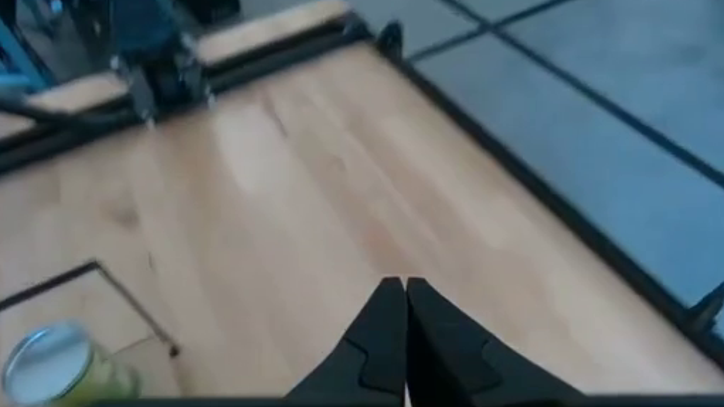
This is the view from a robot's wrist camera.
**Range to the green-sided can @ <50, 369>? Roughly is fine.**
Looks like 15 inches.

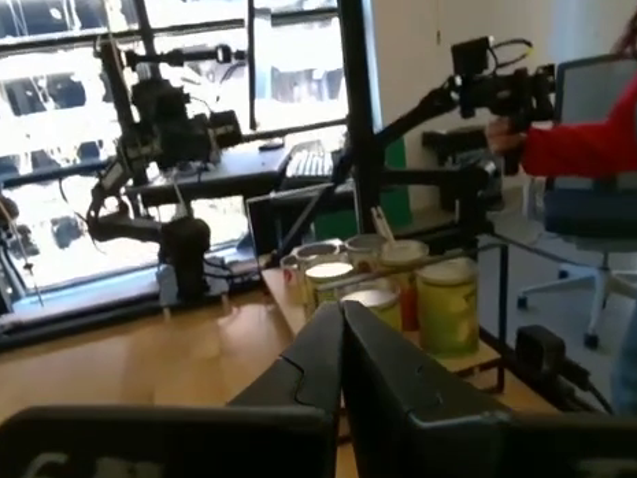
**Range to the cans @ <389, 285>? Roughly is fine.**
Looks like 19 inches.

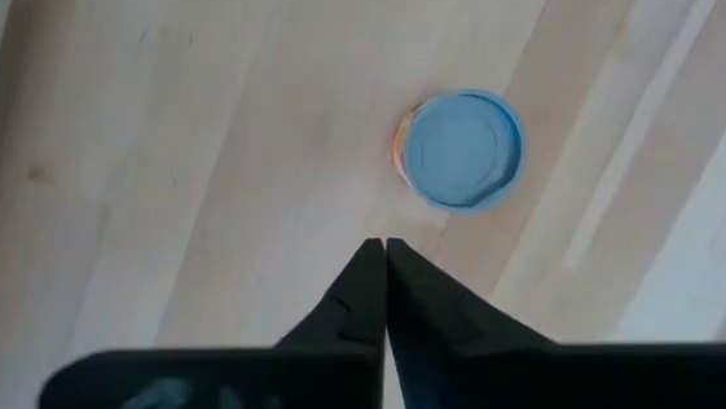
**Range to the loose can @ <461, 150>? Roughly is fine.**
Looks like 9 inches.

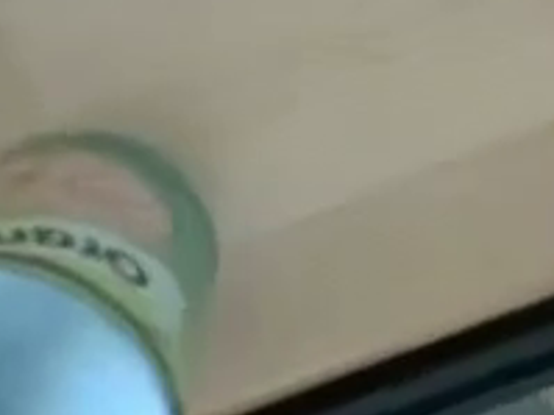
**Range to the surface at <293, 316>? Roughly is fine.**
Looks like 10 inches.

